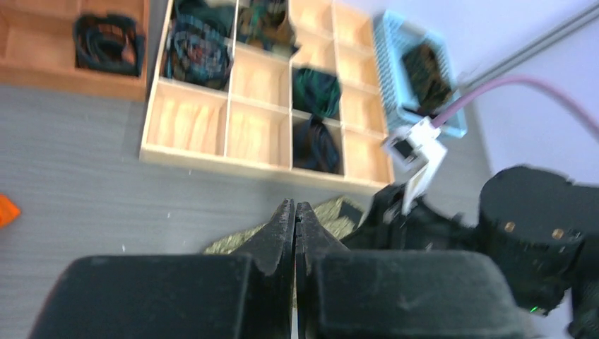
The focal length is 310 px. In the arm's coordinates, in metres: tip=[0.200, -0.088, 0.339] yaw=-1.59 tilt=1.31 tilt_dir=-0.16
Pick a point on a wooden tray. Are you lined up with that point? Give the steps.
Wooden tray: pixel (217, 131)
Spot straight below the gripper: (189, 267)
Error right in the picture ~ 0.014 m
Error up in the picture ~ 0.217 m
Picture right, in the arm's axes = (cos(yaw), sin(yaw)) = (cos(-1.59), sin(-1.59)) = (-0.019, -1.000)
Picture up, in the arm's axes = (-sin(yaw), cos(yaw)) = (1.000, -0.019)
Move = error right * picture right + error up * picture up = 0.014 * (-0.019, -1.000) + 0.217 * (1.000, -0.019) = (0.217, -0.018) m
New position = tip + move = (0.200, -0.088) + (0.217, -0.018) = (0.417, -0.106) m
Length of the move = sqrt(0.217**2 + (-0.018)**2) = 0.218 m
Lined up (within 0.02 m)? 0.218 >= 0.02, so no
